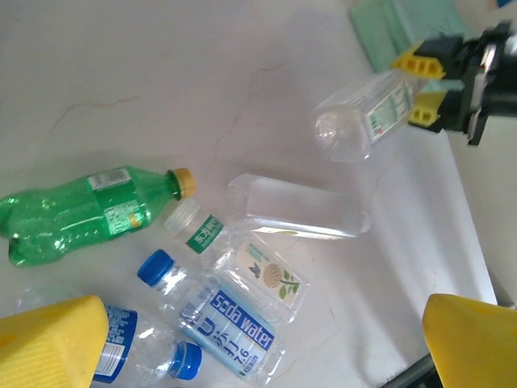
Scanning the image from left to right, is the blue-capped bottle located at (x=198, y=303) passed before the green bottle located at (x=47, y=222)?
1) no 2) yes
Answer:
1) no
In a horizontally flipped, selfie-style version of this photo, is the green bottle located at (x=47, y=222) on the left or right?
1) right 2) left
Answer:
1) right
